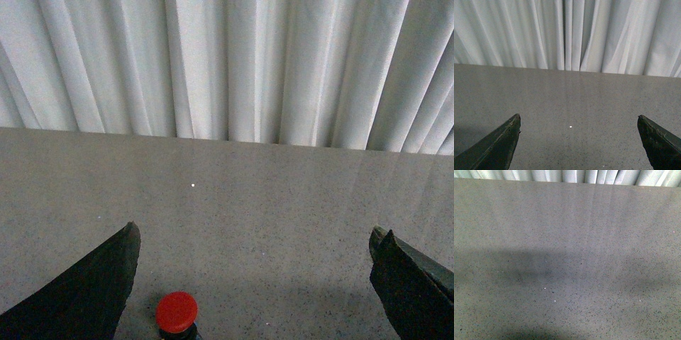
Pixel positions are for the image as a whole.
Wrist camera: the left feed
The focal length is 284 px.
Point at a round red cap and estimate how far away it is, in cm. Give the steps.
Location: (177, 312)
Edges: (156, 312), (196, 312)
Span in pixels = 196 - 156 = 40 px
Physical span ≈ 3.6 cm
Depth = focal length × physical span / span in pixels = 284 × 3.6 / 40 = 25.6 cm
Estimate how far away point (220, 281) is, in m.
0.359
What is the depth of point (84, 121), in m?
0.722
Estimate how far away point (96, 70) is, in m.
0.657
